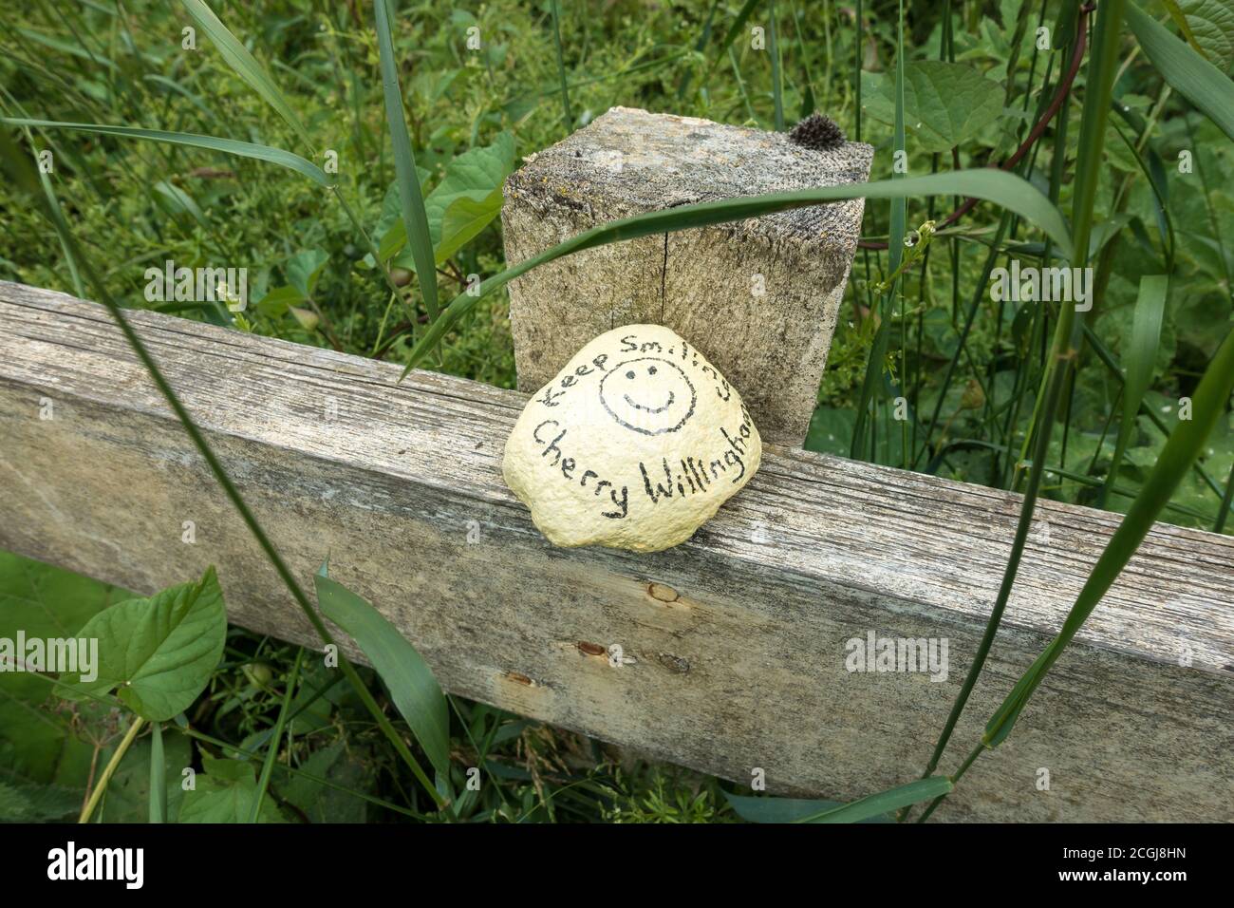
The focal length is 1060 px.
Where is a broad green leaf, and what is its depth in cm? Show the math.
Pixel: (768, 202)
Opposite edges: (422, 336), (1029, 183)
Size in pixels = √((1029 - 422)² + (336 - 183)²) = 626 px
Actual size ≈ 15.9 cm
Distance = focal length · actual size / size in pixels = 1060 · 15.9 / 626 = 26.9 cm
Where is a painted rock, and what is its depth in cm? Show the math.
Pixel: (630, 444)
Opposite edges: (514, 491), (739, 399)
Size in pixels = √((739 - 514)² + (491 - 399)²) = 243 px
Actual size ≈ 9.3 cm
Distance = focal length · actual size / size in pixels = 1060 · 9.3 / 243 = 40.6 cm
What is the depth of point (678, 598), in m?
0.420
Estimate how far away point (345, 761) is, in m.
0.571
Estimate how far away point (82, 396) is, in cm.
46.4
